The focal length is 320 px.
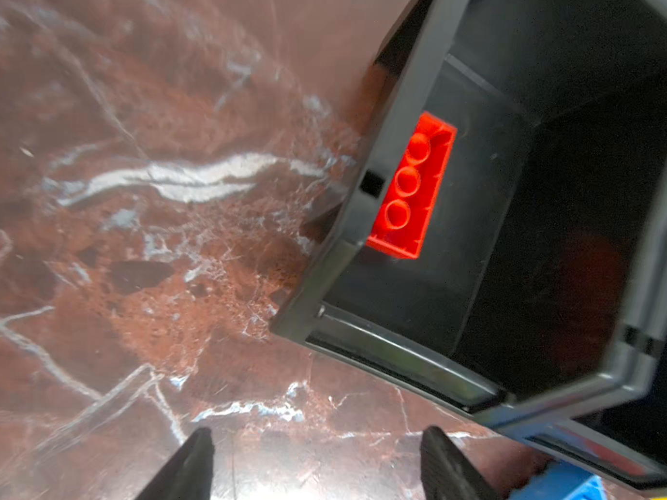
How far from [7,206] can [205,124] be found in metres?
0.091

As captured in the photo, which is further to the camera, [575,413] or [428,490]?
[575,413]

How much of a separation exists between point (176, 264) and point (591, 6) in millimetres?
206

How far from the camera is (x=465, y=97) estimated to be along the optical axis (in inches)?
7.78

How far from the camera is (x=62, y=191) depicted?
140 mm

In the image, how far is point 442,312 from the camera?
0.625ft

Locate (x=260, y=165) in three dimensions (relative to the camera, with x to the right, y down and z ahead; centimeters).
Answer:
(-3.7, -4.0, 16.6)

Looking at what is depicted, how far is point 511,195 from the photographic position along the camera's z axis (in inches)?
8.06

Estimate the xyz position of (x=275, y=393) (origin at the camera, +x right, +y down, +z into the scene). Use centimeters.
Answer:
(-3.0, 7.0, 16.4)

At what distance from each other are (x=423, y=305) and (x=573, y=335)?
2.72 inches

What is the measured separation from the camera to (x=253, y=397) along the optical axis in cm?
16.1

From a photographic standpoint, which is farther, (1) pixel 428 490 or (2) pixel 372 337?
(2) pixel 372 337

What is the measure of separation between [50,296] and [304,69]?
0.159 meters

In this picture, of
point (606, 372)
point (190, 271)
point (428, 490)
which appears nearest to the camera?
point (428, 490)

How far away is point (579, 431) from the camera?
0.162 meters

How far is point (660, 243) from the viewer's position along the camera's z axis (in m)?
0.130

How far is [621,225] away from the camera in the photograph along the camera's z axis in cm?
14.0

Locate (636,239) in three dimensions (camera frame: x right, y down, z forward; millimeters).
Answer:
(117, -3, 132)

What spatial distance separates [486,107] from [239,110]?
14.4 cm

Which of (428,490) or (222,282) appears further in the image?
(222,282)

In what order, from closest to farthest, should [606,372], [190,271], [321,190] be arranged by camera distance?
[606,372] → [190,271] → [321,190]

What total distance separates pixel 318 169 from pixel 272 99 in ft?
0.132

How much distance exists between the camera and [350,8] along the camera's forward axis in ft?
0.598
